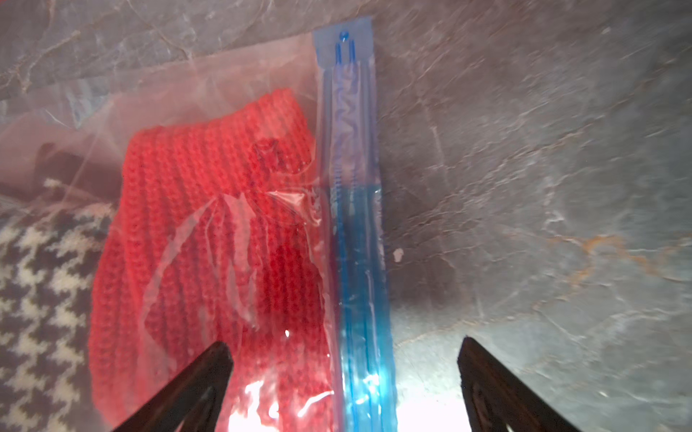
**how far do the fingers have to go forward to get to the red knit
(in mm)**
31 millimeters

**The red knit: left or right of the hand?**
left

